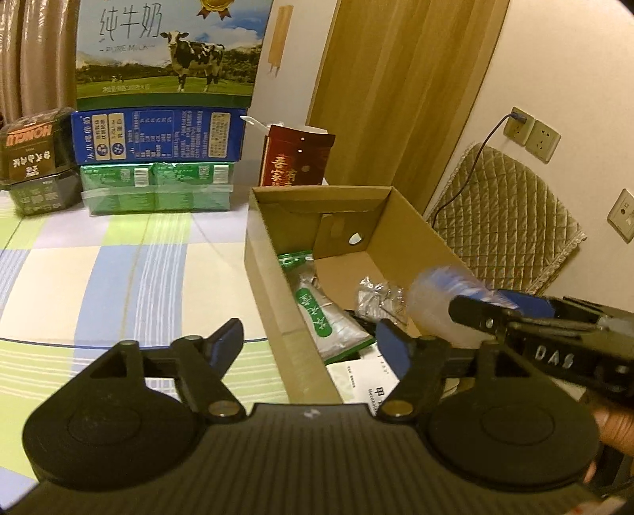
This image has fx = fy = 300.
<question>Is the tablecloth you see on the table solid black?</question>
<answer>No, the tablecloth isn't black; it has a light plaid pattern with blue, green and white.</answer>
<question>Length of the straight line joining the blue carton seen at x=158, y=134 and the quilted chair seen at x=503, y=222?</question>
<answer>Straight line: 75.1 centimeters.</answer>
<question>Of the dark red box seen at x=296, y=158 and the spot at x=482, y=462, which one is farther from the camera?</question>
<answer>That would be the dark red box seen at x=296, y=158.</answer>
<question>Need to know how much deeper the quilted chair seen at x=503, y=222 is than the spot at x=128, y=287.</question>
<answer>The gap is 28.4 centimeters.</answer>
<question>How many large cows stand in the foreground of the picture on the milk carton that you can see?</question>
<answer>There is one large cow in the foreground of the picture.</answer>
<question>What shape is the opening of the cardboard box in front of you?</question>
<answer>The opening of the cardboard box is rectangular.</answer>
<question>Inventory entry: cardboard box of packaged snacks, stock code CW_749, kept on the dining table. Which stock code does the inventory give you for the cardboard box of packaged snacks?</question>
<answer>The stock code is CW_749.</answer>
